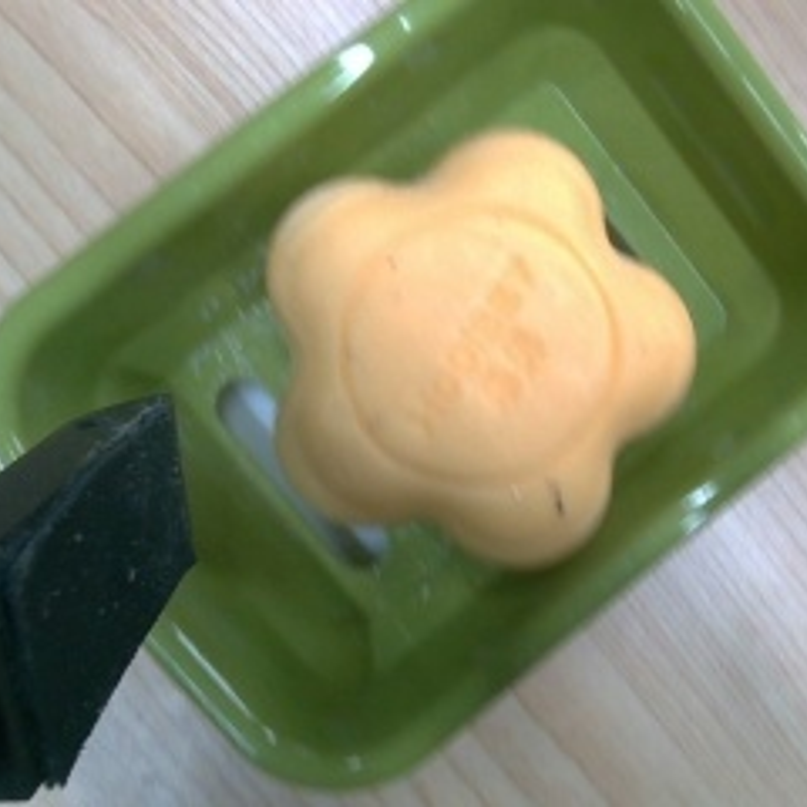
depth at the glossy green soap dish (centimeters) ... 12.5
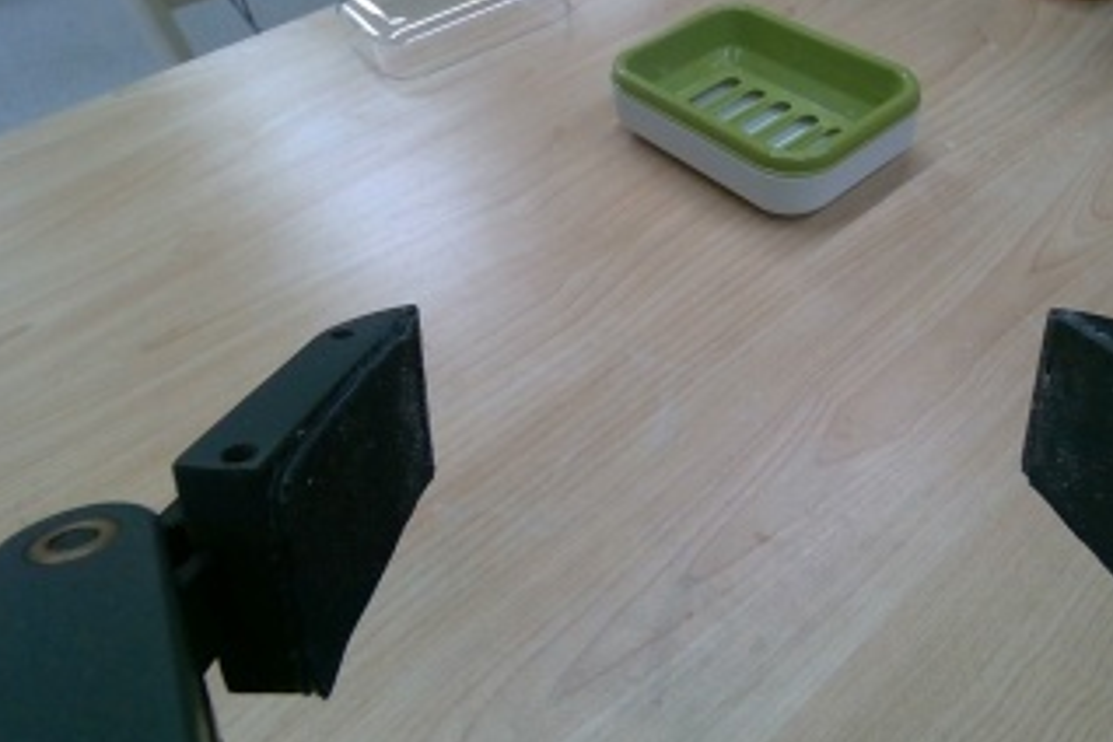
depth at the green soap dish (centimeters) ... 38.0
